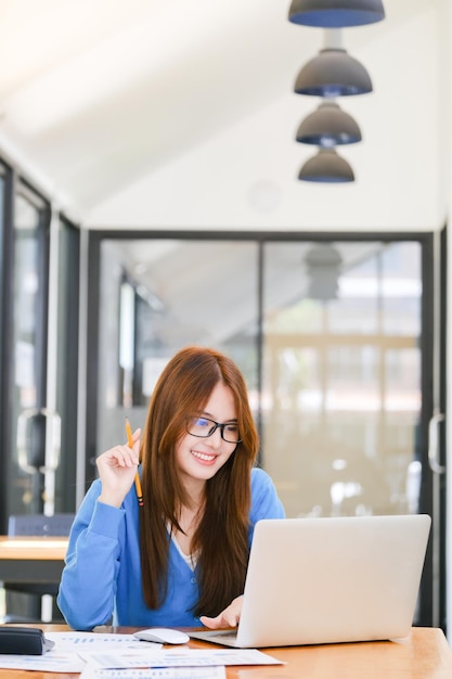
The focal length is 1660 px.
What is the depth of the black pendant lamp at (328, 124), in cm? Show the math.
Opposite edges: (295, 134), (361, 134)
True span: about 27.1 cm
Apparent span = 361 - 295 = 66 px
Depth = focal length * true span / apparent span = 1660 * 27.1 / 66 = 681.6 cm
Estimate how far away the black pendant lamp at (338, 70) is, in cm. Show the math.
Opposite edges: (294, 83), (372, 83)
True span: about 27.3 cm
Apparent span = 372 - 294 = 78 px
Depth = focal length * true span / apparent span = 1660 * 27.3 / 78 = 581.0 cm
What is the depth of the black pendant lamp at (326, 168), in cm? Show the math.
Opposite edges: (298, 174), (354, 174)
True span: about 26.1 cm
Apparent span = 354 - 298 = 56 px
Depth = focal length * true span / apparent span = 1660 * 26.1 / 56 = 773.7 cm
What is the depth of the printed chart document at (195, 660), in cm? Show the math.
Opposite edges: (87, 660), (271, 656)
True span: about 33.9 cm
Apparent span = sqrt((271 - 87)^2 + (660 - 656)^2) = 184 px
Depth = focal length * true span / apparent span = 1660 * 33.9 / 184 = 305.8 cm
